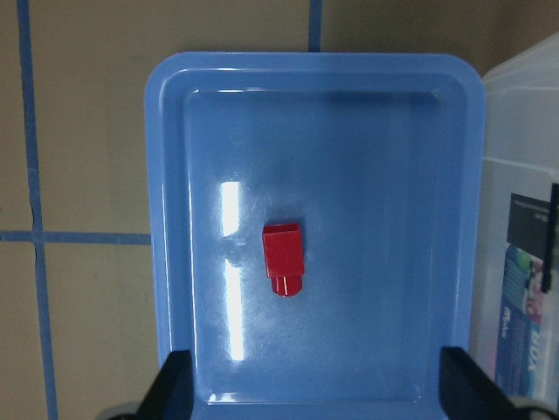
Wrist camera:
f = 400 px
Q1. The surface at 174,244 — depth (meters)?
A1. The camera is 0.320 m from the surface at 174,244.

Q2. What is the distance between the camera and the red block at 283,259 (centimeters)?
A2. Looks like 31.5 cm.

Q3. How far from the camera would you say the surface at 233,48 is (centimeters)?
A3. Roughly 30.8 cm.

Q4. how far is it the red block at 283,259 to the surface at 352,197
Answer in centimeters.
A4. Looks like 7.5 cm.

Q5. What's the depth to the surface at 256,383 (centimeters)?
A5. 35.5 cm from the camera.

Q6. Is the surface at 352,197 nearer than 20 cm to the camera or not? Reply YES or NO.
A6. NO

